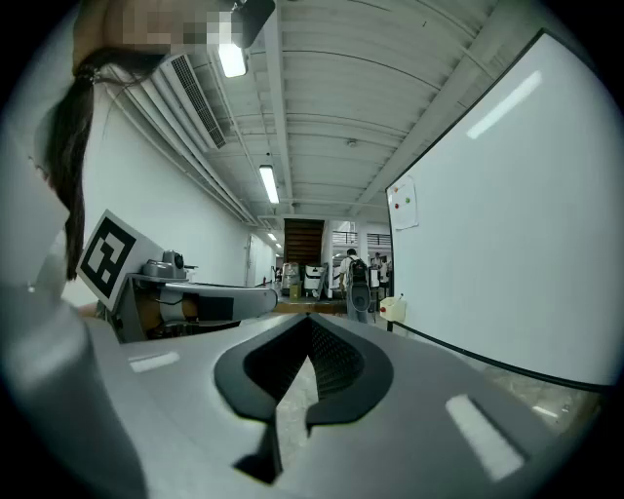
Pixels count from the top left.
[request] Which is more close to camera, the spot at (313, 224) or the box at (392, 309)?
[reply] the box at (392, 309)
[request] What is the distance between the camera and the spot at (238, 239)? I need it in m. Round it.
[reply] 3.7 m
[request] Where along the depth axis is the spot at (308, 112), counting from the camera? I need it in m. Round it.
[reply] 1.3 m
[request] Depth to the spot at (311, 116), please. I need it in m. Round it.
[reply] 1.3 m
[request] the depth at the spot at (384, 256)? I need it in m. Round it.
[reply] 4.1 m
